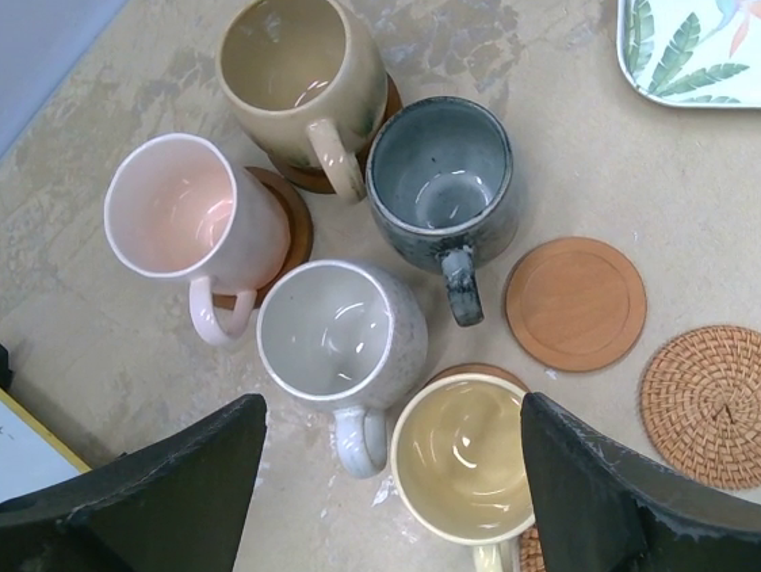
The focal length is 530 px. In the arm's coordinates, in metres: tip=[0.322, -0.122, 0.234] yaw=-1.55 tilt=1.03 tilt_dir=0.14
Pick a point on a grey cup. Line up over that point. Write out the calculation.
Grey cup: pixel (439, 167)
Spot straight below the gripper: (469, 411)
Error right in the picture ≈ -0.016 m
Error up in the picture ≈ 0.163 m
Picture right, in the arm's axes = (cos(yaw), sin(yaw)) = (cos(-1.55), sin(-1.55)) = (0.021, -1.000)
Picture up, in the arm's axes = (-sin(yaw), cos(yaw)) = (1.000, 0.021)
Move = error right * picture right + error up * picture up = -0.016 * (0.021, -1.000) + 0.163 * (1.000, 0.021) = (0.163, 0.019) m
Goal = tip + move = (0.322, -0.122) + (0.163, 0.019) = (0.485, -0.103) m
Distance to move = sqrt(0.163^2 + 0.019^2) = 0.164 m
Lined up to begin with (within 0.02 m)? 0.164 >= 0.02, so no
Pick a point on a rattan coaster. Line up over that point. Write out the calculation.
Rattan coaster: pixel (726, 407)
Spot straight below the gripper: (469, 411)
Error right in the picture ≈ 0.158 m
Error up in the picture ≈ 0.001 m
Picture right, in the arm's axes = (cos(yaw), sin(yaw)) = (cos(-1.55), sin(-1.55)) = (0.021, -1.000)
Picture up, in the arm's axes = (-sin(yaw), cos(yaw)) = (1.000, 0.021)
Move = error right * picture right + error up * picture up = 0.158 * (0.021, -1.000) + 0.001 * (1.000, 0.021) = (0.004, -0.158) m
Goal = tip + move = (0.322, -0.122) + (0.004, -0.158) = (0.326, -0.280) m
Distance to move = sqrt(0.004^2 + (-0.158)^2) = 0.158 m
Lined up to begin with (within 0.02 m)? 0.158 >= 0.02, so no
